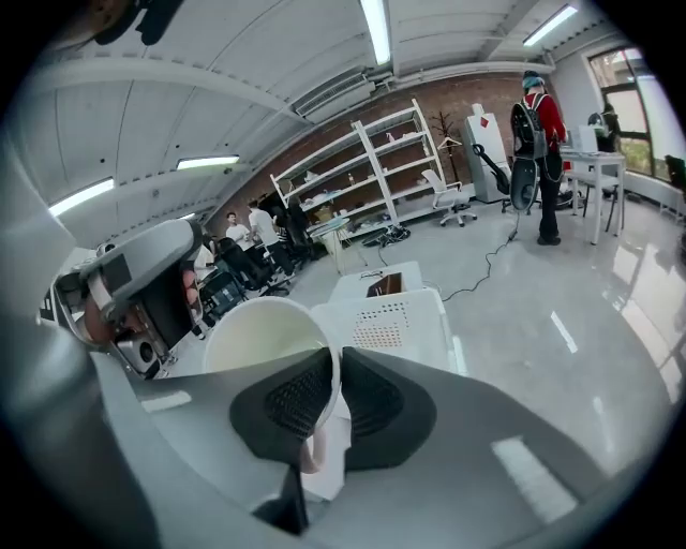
Quick one: depth of the spot at 259,197?
3.78m
Quick one: depth of the spot at 259,286?
2.15m
Quick one: depth of the spot at 352,257?
2.57m
Quick one: depth of the spot at 433,148?
2.01m
Quick one: depth of the spot at 407,275?
0.81m
Quick one: depth of the spot at 353,142?
2.63m
How far do you reckon the spot at 259,197 is from the spot at 352,257?
3.09m
What's the range from the camera to the spot at 356,295?
0.85m
